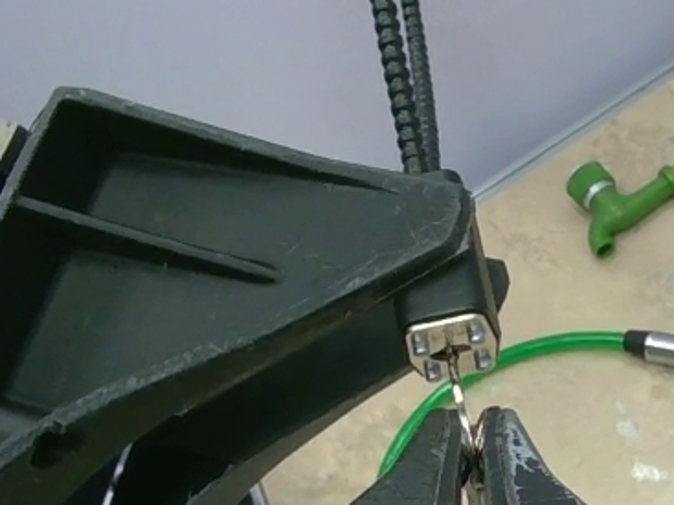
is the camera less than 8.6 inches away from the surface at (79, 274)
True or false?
True.
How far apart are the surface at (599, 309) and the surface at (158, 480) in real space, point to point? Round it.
Around 19 inches.
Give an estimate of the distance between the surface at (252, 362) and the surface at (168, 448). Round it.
Around 2 inches.
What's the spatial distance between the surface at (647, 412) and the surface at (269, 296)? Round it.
Around 18 inches.
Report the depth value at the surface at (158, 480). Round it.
Around 7 inches.
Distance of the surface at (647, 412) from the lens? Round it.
Around 21 inches.
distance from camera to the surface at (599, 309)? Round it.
Around 24 inches.
